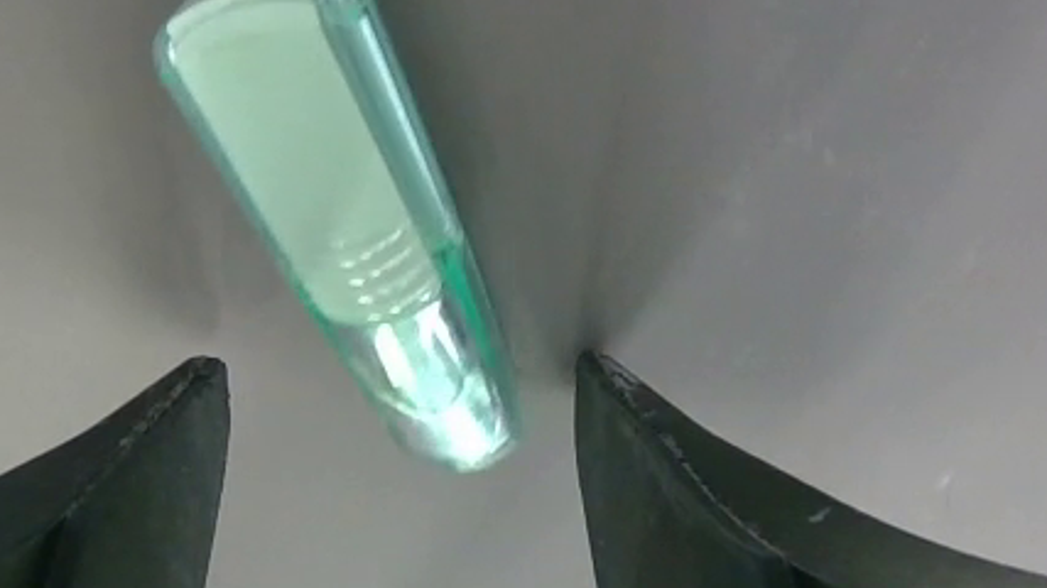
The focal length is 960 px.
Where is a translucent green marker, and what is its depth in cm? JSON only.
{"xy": [283, 77], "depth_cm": 11.0}
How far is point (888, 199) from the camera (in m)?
0.123
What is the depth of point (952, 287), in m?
0.130
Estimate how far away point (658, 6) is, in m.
0.113
